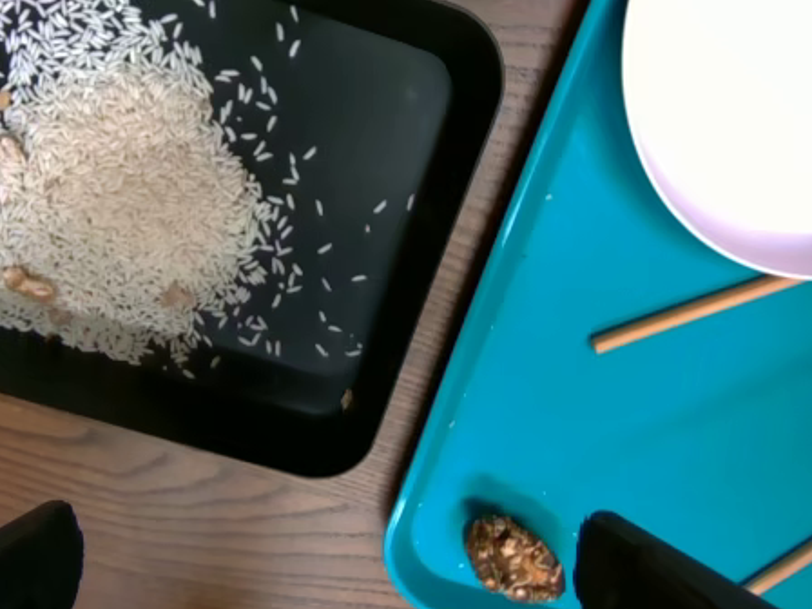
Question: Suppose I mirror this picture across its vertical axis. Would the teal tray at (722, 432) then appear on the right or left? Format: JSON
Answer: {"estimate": "left"}

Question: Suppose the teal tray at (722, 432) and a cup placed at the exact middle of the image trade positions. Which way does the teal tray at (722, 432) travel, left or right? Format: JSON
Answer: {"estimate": "left"}

